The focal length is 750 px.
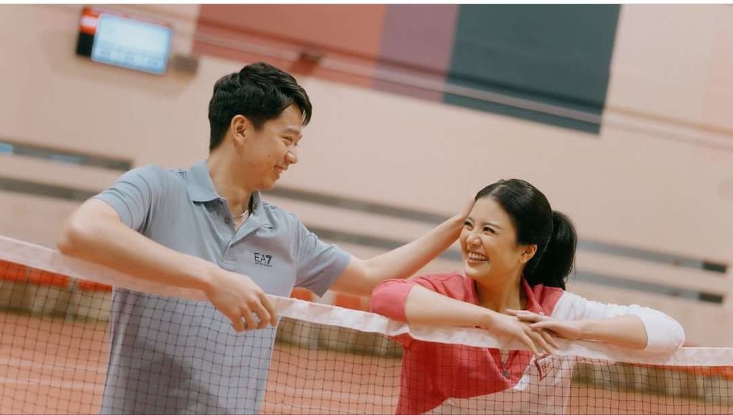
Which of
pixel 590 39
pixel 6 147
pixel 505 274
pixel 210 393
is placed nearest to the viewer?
pixel 210 393

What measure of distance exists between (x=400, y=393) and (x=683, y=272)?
706cm

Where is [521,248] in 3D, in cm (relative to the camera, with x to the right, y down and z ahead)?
(54, 14, 261)

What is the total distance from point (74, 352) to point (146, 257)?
13.3ft

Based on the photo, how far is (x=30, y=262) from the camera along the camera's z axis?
212 centimetres

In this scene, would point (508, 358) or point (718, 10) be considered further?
point (718, 10)

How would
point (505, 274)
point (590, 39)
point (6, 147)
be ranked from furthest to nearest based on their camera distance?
point (590, 39)
point (6, 147)
point (505, 274)

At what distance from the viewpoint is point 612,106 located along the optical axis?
847 centimetres

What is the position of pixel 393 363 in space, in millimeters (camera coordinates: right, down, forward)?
(204, 1159, 5555)

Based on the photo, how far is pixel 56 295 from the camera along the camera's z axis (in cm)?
685

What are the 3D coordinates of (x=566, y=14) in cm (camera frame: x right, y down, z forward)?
(226, -218, 843)

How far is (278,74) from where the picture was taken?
2.42 m

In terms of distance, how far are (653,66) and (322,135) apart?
3.90 m

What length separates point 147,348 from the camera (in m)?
2.20

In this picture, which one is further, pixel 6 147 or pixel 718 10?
pixel 718 10

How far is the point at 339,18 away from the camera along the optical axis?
7875mm

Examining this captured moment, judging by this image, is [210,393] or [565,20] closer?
[210,393]

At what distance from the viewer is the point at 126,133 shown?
24.4 feet

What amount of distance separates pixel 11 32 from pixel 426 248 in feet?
19.2

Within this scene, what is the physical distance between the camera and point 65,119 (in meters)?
7.29

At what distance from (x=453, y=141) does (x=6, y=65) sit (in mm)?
4567

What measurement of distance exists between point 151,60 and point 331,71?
183cm

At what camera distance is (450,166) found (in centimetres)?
819
